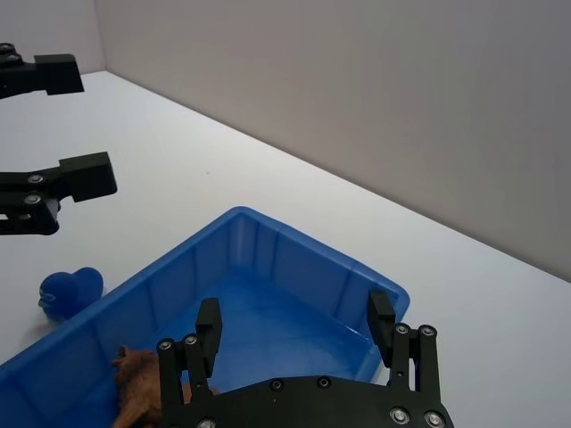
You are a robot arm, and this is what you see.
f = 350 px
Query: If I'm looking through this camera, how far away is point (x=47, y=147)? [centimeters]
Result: Roughly 51.7 centimeters from the viewpoint.
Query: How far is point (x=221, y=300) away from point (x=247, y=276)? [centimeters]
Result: The distance is about 3.8 centimeters.
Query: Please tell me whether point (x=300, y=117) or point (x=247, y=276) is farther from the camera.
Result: Point (x=300, y=117) is more distant.
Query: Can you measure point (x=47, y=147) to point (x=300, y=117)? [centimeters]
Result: Approximately 38.2 centimeters.
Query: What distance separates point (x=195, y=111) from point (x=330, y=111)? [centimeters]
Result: My estimate is 29.1 centimeters.
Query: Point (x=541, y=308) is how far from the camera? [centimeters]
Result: Maybe 38.0 centimeters.
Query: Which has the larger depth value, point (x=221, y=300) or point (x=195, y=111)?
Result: It would be point (x=195, y=111).
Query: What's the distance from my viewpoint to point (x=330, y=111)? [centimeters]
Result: Maybe 51.6 centimeters.
